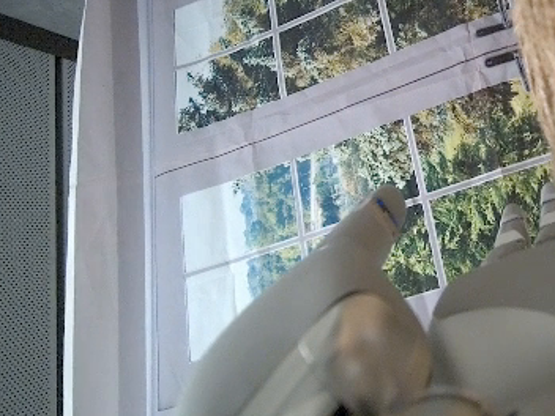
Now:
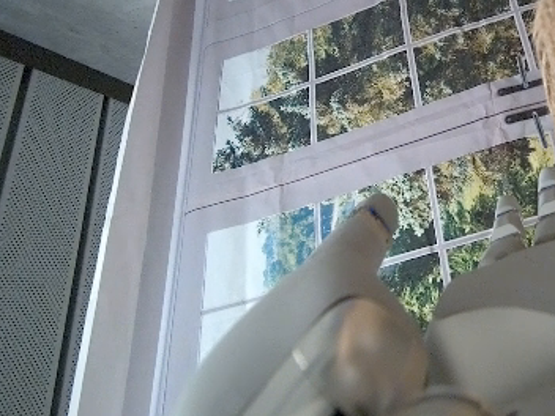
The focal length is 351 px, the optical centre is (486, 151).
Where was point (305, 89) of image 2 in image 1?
[268, 38]
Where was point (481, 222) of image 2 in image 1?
[464, 172]
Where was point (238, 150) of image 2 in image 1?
[203, 108]
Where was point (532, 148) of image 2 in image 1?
[514, 93]
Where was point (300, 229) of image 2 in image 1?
[277, 187]
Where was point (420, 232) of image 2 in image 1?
[401, 184]
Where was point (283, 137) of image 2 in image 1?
[249, 92]
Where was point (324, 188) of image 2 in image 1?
[298, 144]
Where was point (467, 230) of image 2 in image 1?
[450, 180]
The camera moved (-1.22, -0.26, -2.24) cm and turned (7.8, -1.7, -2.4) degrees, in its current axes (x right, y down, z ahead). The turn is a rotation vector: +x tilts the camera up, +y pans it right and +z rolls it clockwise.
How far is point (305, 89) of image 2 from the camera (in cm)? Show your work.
Match in image 1: (268, 38)
Lens distortion: small, but non-square pixels can throw off triangulation
Estimated depth: about 66.3 cm
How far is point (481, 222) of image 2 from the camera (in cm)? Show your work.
Match in image 1: (464, 172)
Lens distortion: small
Without the rotation = (464, 172) rotated by (-7.8, 1.7, 2.4) degrees = (472, 220)
Parallax in x = 472 - 481 = -9 px, too small to triangulate
Estimated depth: about 51.7 cm
